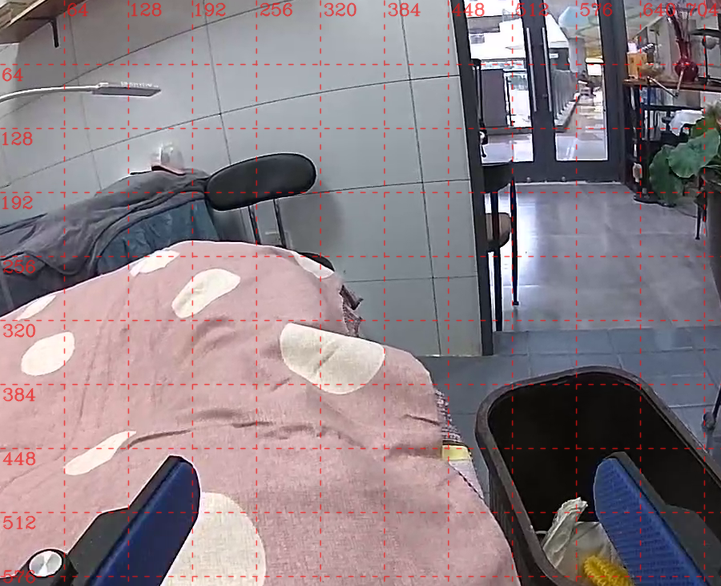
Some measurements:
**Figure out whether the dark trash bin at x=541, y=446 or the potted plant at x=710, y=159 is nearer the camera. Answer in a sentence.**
Pretty sure it's the dark trash bin.

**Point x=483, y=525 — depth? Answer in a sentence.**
It's 23 cm away.

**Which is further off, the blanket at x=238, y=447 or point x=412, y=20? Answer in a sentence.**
Point x=412, y=20 lies farther out.

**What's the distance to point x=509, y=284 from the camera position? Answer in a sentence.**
The depth is 235 cm.

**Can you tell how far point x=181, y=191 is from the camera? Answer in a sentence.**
The depth is 128 cm.

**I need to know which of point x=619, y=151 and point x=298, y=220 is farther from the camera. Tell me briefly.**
Point x=619, y=151, I'd say.

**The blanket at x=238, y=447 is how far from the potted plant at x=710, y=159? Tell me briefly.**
About 202 cm apart.

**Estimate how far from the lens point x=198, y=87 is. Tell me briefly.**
Depth: 142 cm.

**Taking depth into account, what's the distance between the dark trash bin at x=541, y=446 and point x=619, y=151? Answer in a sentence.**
They're about 421 cm apart.

